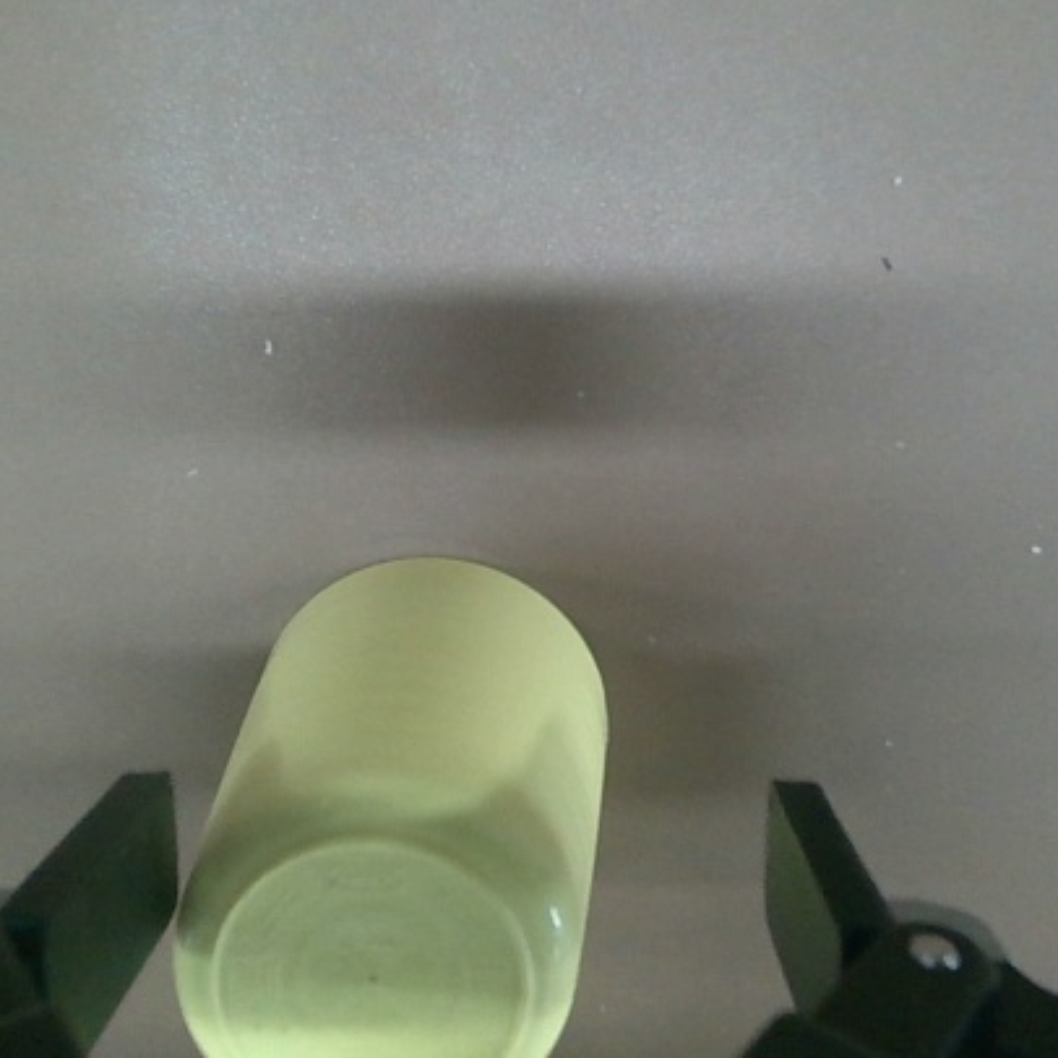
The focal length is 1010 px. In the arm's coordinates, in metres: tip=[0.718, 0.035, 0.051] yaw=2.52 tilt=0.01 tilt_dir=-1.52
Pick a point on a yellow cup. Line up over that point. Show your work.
Yellow cup: pixel (400, 837)
Where the gripper would land: (482, 803)
Error right in the image ≈ -0.009 m
Error up in the image ≈ 0.014 m (measured parallel to the ground, though from here the point appears below the landing spot)
Image right, in the arm's axes = (cos(yaw), sin(yaw)) = (cos(2.52), sin(2.52)) = (-0.813, 0.582)
Image up, in the arm's axes = (-sin(yaw), cos(yaw)) = (-0.582, -0.813)
Move = error right × image right + error up × image up = -0.009 × (-0.813, 0.582) + 0.014 × (-0.582, -0.813) = (-0.001, -0.017) m
New position = tip + move = (0.718, 0.035) + (-0.001, -0.017) = (0.717, 0.018) m
Distance to move = √((-0.001)² + (-0.017)²) = 0.017 m
Lined up before moving (within 0.02 m)? 0.017 < 0.02, so yes
